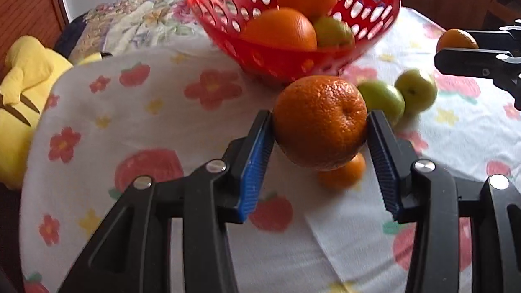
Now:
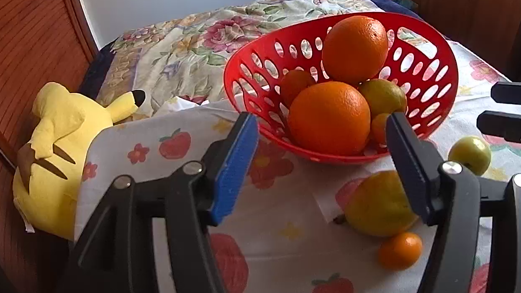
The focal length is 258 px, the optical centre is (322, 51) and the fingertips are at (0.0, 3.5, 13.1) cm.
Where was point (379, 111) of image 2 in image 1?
[325, 41]
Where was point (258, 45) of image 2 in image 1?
out of view
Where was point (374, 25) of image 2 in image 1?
out of view
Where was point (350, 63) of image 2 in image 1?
[302, 0]
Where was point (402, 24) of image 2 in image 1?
out of view
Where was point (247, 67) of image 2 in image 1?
out of view
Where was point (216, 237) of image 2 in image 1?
[159, 151]
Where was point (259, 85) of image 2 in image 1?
[217, 16]
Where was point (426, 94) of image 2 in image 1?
[372, 33]
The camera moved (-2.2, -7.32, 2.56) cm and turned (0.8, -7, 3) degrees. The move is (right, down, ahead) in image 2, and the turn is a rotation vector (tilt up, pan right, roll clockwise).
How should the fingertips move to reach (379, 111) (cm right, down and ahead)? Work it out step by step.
Match in image 1: (325, 41)
Lens distortion: small
Corrected for the turn = (325, 41) rotated by (-0.8, 7, -3) degrees = (356, 44)
Shift in y = 44 - 111 = -67 px
Pixels from centre = 44 - 51 = -7 px
Depth = (focal length × move down - pixels from centre × move ahead) / shift = (258 × (-7.32) - (-7) × 2.56) / (-67) = (-1888.56 - (-17.92)) / (-67) = -1870.64 / (-67) = 27.9 cm
Right of the camera ≈ 6.4 cm
Down from the camera ≈ 6.7 cm
From the fingertips = (right, down, depth) - fingertips = (6.4, 6.7, 27.9) - (0.0, 3.5, 13.1) = (6.4, 3.2, 14.8) cm
If I closed now, would that point be between the fingertips? no
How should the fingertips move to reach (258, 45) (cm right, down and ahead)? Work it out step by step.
Match in image 1: out of view, so can't triangulate
Depth by eye ≈ 30.7 cm
Right of the camera = (x - centre x) × depth / focal length = (258 - 322) × 30.7 / 258 = -7.6 cm
Down from the camera = (y - centre y) × depth / focal length = (45 - 51) × 30.7 / 258 = -0.7 cm
From the fingertips = (right, down, depth) - fingertips = (-7.6, -0.7, 30.7) - (0.0, 3.5, 13.1) = (-7.6, -4.2, 17.6) cm
If I closed now, would that point be between the fingertips? no
